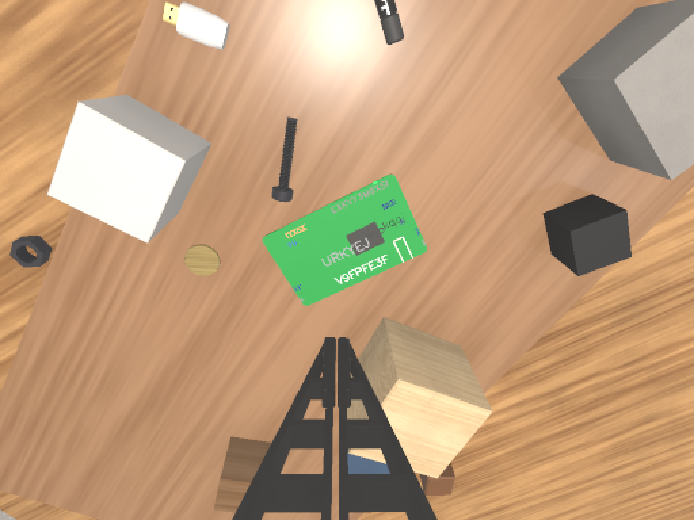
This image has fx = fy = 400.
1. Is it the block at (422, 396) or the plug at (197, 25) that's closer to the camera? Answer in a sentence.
Weighing the block at (422, 396) against the plug at (197, 25) for camera distance, the nearer is the plug.
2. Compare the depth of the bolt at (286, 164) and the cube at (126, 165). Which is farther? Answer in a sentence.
Of the two, the bolt at (286, 164) and the cube at (126, 165), the farther is the bolt.
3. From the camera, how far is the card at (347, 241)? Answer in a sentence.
The distance from the camera to the card at (347, 241) is 9.4 inches.
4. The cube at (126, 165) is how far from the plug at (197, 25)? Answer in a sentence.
The distance separating the plug at (197, 25) and the cube at (126, 165) is roughly 2.8 inches.
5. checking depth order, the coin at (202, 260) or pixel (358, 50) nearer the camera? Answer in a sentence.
Checking the coin at (202, 260) against pixel (358, 50), the one with less depth is pixel (358, 50).
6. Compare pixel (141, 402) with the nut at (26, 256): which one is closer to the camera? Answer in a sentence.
The nearer to the camera, of pixel (141, 402) and the nut at (26, 256), is the nut at (26, 256).
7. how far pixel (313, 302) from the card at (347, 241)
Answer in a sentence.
The card at (347, 241) lies at a distance from pixel (313, 302) of about 1.9 inches.
